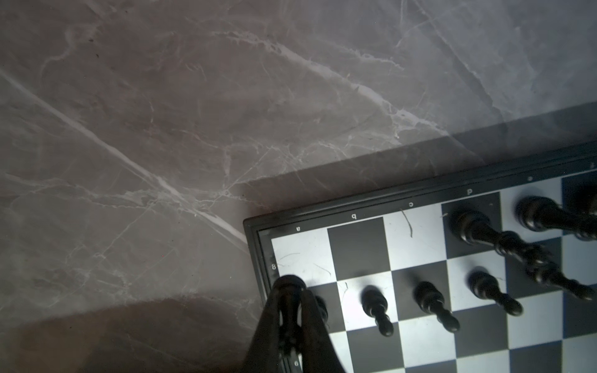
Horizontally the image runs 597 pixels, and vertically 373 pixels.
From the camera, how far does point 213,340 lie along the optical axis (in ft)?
0.561

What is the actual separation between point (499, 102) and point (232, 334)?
250mm

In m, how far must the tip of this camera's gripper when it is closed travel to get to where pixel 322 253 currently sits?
0.047

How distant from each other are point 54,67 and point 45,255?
13.1 cm

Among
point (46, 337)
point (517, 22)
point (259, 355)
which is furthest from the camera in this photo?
point (46, 337)

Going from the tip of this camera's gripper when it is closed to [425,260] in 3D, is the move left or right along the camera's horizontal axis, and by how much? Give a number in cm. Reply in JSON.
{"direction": "right", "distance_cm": 8.7}

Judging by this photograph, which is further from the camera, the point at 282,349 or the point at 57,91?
the point at 57,91

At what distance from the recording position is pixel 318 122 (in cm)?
14.2

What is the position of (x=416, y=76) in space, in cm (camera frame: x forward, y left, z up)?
(13.6, -8.1, 6.5)

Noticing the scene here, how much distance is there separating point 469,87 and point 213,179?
0.595 feet

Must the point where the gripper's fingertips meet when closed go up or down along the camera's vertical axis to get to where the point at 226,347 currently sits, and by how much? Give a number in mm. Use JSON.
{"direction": "down", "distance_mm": 76}

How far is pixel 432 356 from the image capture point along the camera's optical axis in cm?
14.5

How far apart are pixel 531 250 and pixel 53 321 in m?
0.321

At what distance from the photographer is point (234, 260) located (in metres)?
0.159

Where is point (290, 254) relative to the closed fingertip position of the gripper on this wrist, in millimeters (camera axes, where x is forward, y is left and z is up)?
(41, 0, 8)

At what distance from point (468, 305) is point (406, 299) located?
41mm

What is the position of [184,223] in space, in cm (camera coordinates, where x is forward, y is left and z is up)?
(15.5, 7.9, -2.8)

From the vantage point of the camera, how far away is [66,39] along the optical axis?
13.6cm

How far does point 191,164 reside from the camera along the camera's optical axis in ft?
0.485

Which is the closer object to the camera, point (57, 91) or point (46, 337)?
point (57, 91)

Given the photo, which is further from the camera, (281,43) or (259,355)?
(281,43)

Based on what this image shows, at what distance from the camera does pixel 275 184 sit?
14.9 centimetres

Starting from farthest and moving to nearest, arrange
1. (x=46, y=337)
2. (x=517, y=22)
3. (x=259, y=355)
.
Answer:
(x=46, y=337)
(x=517, y=22)
(x=259, y=355)

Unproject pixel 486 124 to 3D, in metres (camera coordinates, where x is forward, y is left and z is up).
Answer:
(0.140, -0.131, 0.037)

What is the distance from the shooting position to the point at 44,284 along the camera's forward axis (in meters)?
0.166

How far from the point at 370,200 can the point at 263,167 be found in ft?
0.240

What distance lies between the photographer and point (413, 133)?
142mm
